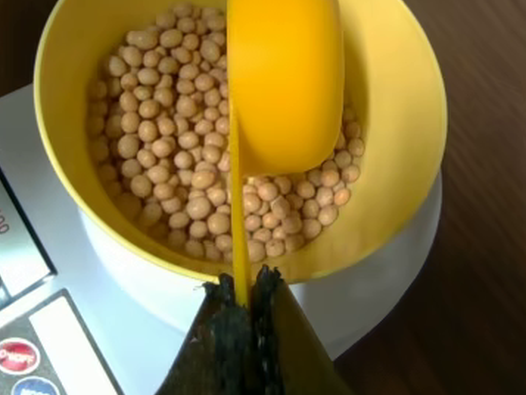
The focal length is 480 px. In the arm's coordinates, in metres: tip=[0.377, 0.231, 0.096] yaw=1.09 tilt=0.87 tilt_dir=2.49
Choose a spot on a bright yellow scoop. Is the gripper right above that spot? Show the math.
Bright yellow scoop: at (283, 67)
Where the gripper would land: (233, 327)
Error right in the image ≈ 0.012 m
Error up in the image ≈ 0.061 m
Image right, in the arm's axes = (cos(yaw), sin(yaw)) = (cos(1.09), sin(1.09)) = (0.462, 0.887)
Image up, in the arm's axes = (-sin(yaw), cos(yaw)) = (-0.887, 0.462)
Move = error right * image right + error up * image up = 0.012 * (0.462, 0.887) + 0.061 * (-0.887, 0.462) = (-0.049, 0.039) m
Goal = tip + move = (0.377, 0.231) + (-0.049, 0.039) = (0.328, 0.270) m
Distance to move = sqrt((-0.049)^2 + 0.039^2) = 0.063 m
Lined up (within 0.02 m)? 0.063 >= 0.02, so no
